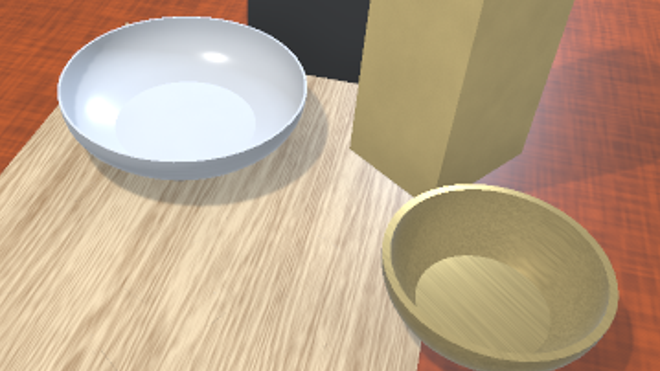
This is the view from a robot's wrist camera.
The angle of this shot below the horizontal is 43°.
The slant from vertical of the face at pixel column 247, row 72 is 57°.
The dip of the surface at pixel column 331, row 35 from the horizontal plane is 90°.
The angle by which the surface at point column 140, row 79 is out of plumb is 65°.
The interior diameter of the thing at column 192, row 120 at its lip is 14.6 centimeters.
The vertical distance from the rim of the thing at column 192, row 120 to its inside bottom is 3.2 centimeters.
